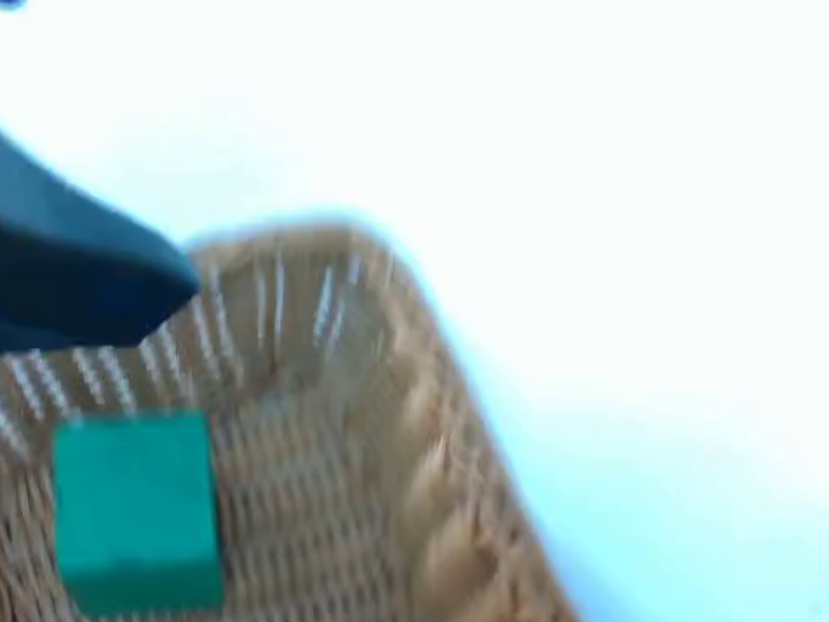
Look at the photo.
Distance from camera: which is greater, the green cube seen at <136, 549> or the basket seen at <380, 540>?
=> The basket is farther.
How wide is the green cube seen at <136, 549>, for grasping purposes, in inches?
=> 1.9 in wide.
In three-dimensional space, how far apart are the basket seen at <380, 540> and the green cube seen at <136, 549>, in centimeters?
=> My estimate is 9.7 cm.
